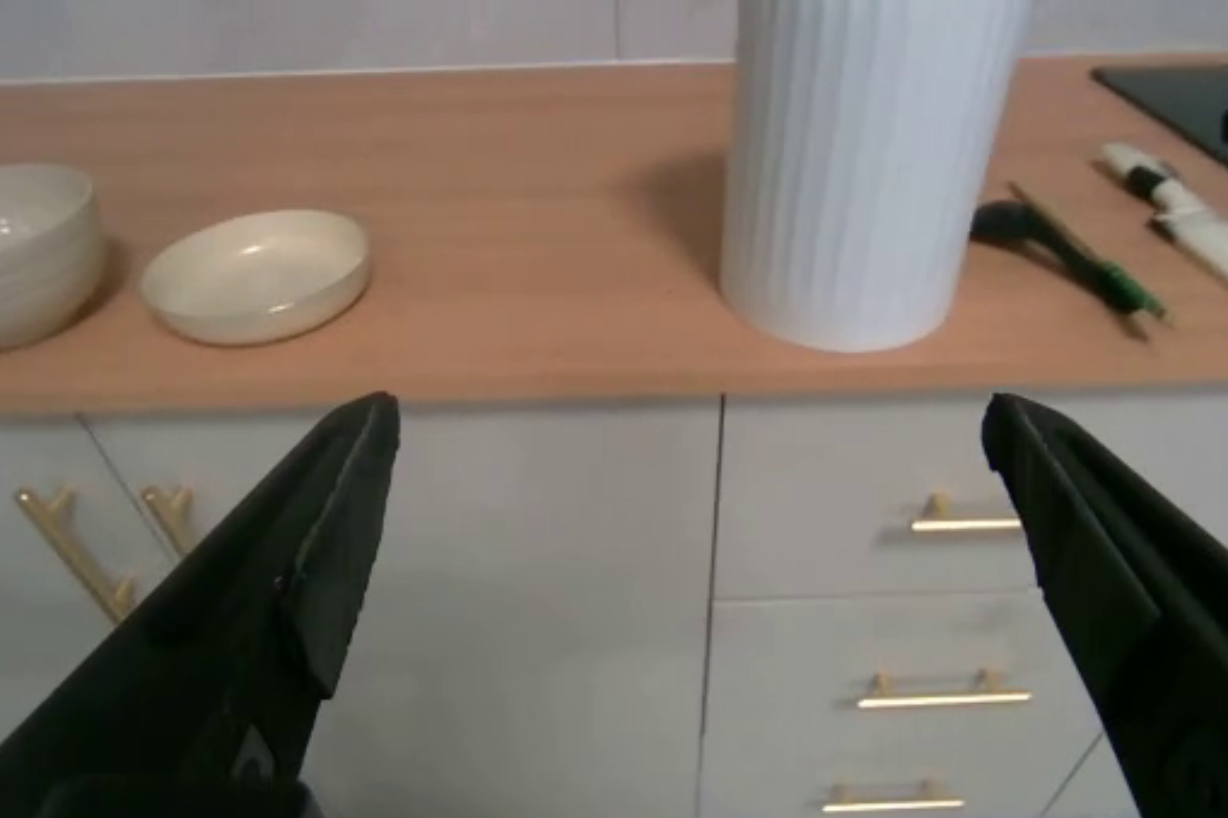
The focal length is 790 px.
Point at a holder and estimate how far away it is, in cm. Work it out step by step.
Pixel: (864, 158)
Opposite edges: (729, 161), (982, 180)
Size in the image = √((982 - 729)² + (180 - 161)²) = 254 px
Physical size ≈ 12.9 cm
Distance from the camera = focal length × physical size / size in the image = 790 × 12.9 / 254 = 40.1 cm
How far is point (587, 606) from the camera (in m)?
0.598
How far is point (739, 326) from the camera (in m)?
0.462
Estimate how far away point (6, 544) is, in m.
0.571
